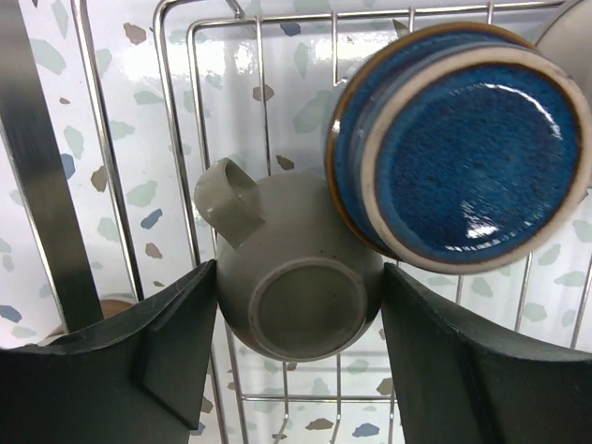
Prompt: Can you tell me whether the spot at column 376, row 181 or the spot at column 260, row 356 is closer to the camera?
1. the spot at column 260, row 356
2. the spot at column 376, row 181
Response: 2. the spot at column 376, row 181

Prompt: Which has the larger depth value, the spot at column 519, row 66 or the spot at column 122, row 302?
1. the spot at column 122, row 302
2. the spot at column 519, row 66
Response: 1. the spot at column 122, row 302

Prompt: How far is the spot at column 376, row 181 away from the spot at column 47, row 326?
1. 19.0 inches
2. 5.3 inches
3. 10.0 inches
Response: 3. 10.0 inches

